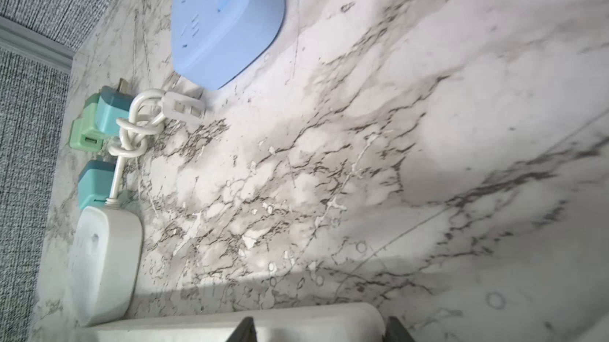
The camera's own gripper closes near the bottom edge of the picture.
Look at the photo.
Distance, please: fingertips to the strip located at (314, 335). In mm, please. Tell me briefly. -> approx 9 mm
